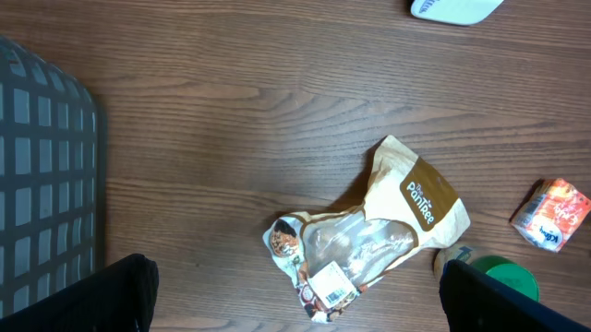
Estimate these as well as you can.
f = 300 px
Please say whether the grey basket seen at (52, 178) lies to the right of the robot's hand.
(A) Yes
(B) No
(B) No
Does the end effector have to travel left to line up with the green-lidded jar?
(A) Yes
(B) No
(B) No
Is the gripper going to be short of the grey basket even after moving 20 centimeters in the direction it points?
(A) No
(B) Yes
(A) No
